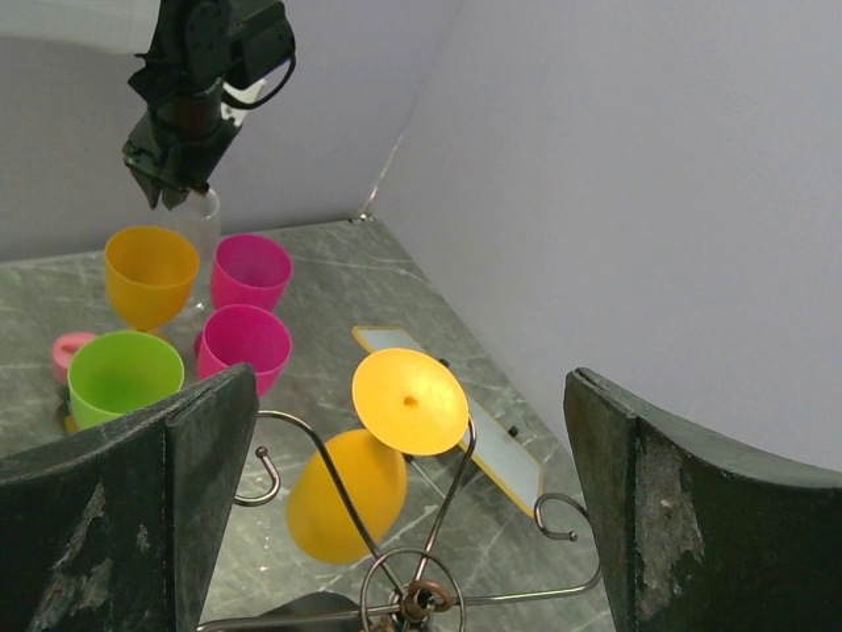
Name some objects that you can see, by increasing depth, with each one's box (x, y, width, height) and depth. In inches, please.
1. yellow plastic wine glass: [287, 349, 181, 215]; 12.5 in
2. pink plastic wine glass: [197, 304, 95, 92]; 21.0 in
3. yellow plastic wine glass: [105, 225, 95, 107]; 21.9 in
4. pink plastic wine glass: [210, 233, 83, 78]; 24.1 in
5. white board: [353, 327, 190, 189]; 25.1 in

